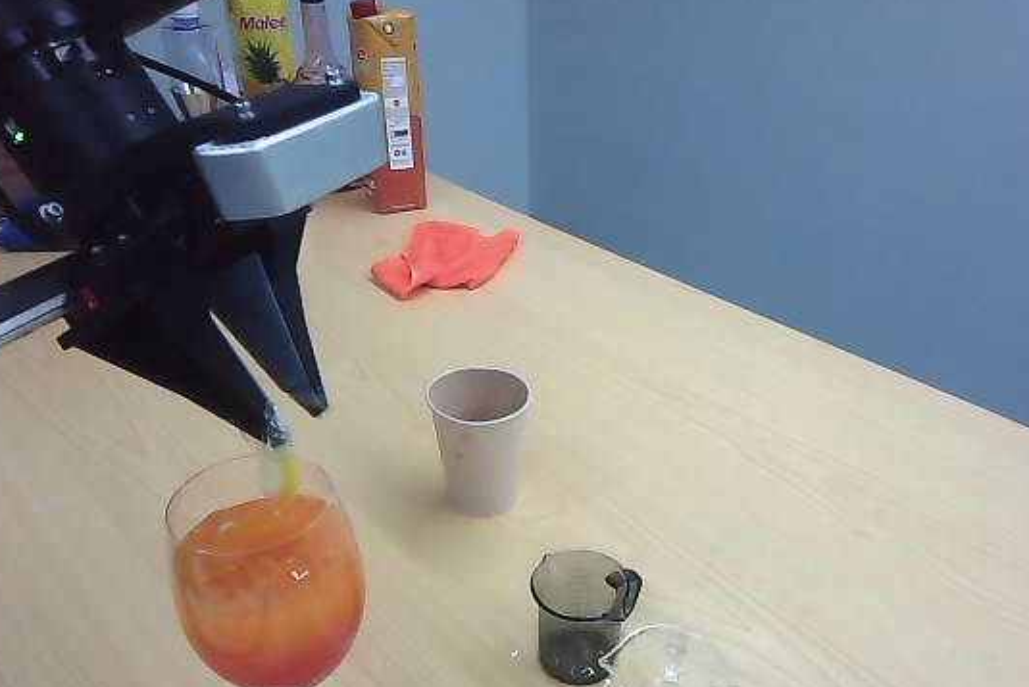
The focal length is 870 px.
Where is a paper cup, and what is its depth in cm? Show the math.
Position in the image: (476, 403)
Edges: (478, 368), (478, 514)
Apparent span = 514 - 368 = 146 px
Real span: about 10.9 cm
Depth = focal length * real span / apparent span = 870 * 10.9 / 146 = 65.0 cm
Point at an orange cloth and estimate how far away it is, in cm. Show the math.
Position in the image: (447, 253)
Edges: (371, 266), (515, 244)
Apparent span = sqrt((515 - 371)^2 + (266 - 244)^2) = 146 px
Real span: about 17.0 cm
Depth = focal length * real span / apparent span = 870 * 17.0 / 146 = 101.3 cm
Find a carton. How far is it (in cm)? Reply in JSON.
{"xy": [383, 31], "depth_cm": 102.6}
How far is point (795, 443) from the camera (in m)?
0.744
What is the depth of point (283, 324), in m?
0.355
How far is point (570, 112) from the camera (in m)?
2.182
